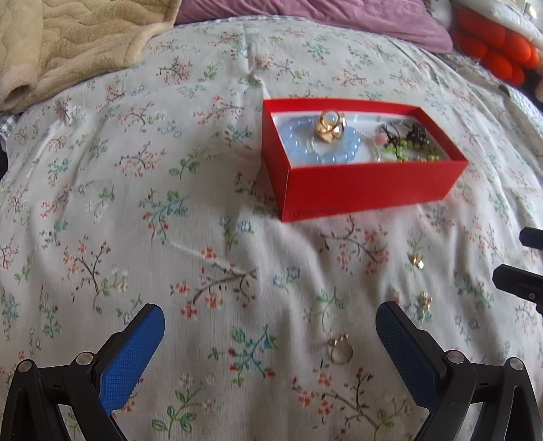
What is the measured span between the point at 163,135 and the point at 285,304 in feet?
0.712

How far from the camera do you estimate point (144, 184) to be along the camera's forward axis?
207 millimetres

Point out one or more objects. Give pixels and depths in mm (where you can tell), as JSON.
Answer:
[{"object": "red box", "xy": [367, 185], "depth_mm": 177}, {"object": "blue bead bracelet", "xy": [319, 149]}, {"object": "green bead bracelet", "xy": [412, 153]}, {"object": "gold ring", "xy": [339, 351]}, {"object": "flowered bed cover", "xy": [136, 204], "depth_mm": 196}]

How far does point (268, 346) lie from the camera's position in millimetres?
146

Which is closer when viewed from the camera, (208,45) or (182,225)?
(182,225)

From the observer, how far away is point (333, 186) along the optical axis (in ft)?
0.561

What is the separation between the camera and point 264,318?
0.156 m

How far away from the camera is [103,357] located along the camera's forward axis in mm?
62

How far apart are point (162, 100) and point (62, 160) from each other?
0.562 feet

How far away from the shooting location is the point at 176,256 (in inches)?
6.80

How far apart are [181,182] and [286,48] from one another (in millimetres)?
297

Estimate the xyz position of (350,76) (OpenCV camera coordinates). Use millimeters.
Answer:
(123, -239, 326)

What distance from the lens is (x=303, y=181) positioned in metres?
0.162

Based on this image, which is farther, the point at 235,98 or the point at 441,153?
the point at 235,98

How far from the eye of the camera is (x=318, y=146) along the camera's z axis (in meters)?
0.192

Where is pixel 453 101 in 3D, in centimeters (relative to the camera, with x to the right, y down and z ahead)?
(34.1, -23.8, 33.2)

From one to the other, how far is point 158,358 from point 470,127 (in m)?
0.511

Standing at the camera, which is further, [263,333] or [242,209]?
[242,209]
